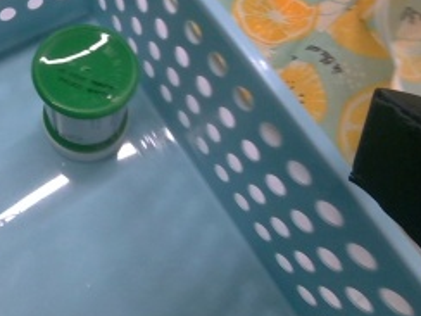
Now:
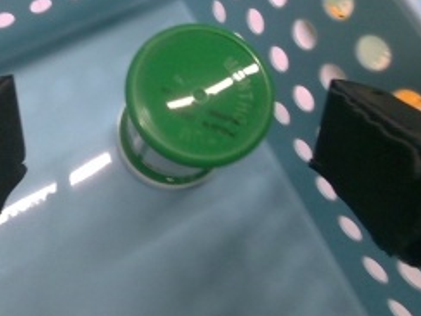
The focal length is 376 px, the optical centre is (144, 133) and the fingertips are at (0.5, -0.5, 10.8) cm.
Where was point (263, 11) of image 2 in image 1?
[138, 17]
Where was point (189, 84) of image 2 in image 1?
[75, 63]
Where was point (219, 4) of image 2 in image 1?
[116, 18]
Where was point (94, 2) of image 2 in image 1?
[23, 23]
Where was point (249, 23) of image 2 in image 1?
[133, 28]
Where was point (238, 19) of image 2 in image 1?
[128, 27]
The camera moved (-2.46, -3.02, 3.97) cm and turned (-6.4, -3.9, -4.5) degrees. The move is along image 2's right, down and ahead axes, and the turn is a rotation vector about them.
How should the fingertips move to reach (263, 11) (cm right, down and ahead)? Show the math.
Same point in image 1: (138, 17)
Lens distortion: small
Without the rotation = (138, 17) rotated by (6.4, 3.9, 4.5) degrees = (175, -30)
Shift in x = 175 − 263 = -88 px
Pixels from centre = 175 − 144 = 31 px
Depth = (focal length × move right − pixels from centre × move ahead) ÷ shift = (376 × (-2.46) − 31 × 3.97) ÷ (-88) = (-924.96 − 123.07) ÷ (-88) = -1048.03 ÷ (-88) = 11.9 cm
Right of the camera = (x − centre x) × depth ÷ focal length = (263 − 144) × 11.9 ÷ 376 = 3.8 cm
Down from the camera = (y − centre y) × depth ÷ focal length = (11 − 133) × 11.9 ÷ 376 = -3.9 cm
From the fingertips = (right, down, depth) − fingertips = (3.8, -3.9, 11.9) − (0.5, -0.5, 10.8) = (3.3, -3.4, 1.1) cm
Between the fingers? no
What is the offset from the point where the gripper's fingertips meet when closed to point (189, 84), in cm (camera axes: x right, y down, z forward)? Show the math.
Same point in image 1: (75, 63)
Lens distortion: small
Without the rotation = (75, 63) rotated by (6.4, 3.9, 4.5) degrees = (107, 15)
Shift in x = 107 − 189 = -82 px
Pixels from centre = 107 − 144 = -37 px
Depth = (focal length × move right − pixels from centre × move ahead) ÷ shift = (376 × (-2.46) − (-37) × 3.97) ÷ (-82) = (-924.96 − (-146.89)) ÷ (-82) = -778.07 ÷ (-82) = 9.5 cm
Right of the camera = (x − centre x) × depth ÷ focal length = (189 − 144) × 9.5 ÷ 376 = 1.1 cm
Down from the camera = (y − centre y) × depth ÷ focal length = (84 − 133) × 9.5 ÷ 376 = -1.2 cm
From the fingertips = (right, down, depth) − fingertips = (1.1, -1.2, 9.5) − (0.5, -0.5, 10.8) = (0.6, -0.7, -1.3) cm
Between the fingers? maybe
